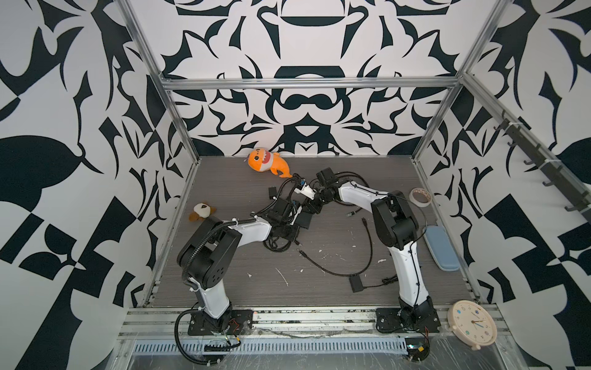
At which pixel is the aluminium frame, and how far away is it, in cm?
(166, 84), 95.4 cm
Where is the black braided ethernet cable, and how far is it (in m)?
(370, 251), 0.916 m
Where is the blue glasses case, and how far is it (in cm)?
(441, 248), 89.9 cm
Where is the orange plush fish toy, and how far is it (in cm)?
(259, 159), 110.9 cm
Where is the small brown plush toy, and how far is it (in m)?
(201, 210), 0.998 m
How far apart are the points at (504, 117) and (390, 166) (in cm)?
58.4
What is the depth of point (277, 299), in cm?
80.2
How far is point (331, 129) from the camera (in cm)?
117.3
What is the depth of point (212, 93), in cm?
101.0
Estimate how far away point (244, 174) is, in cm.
117.9
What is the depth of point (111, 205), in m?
0.712
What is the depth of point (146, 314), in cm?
78.2
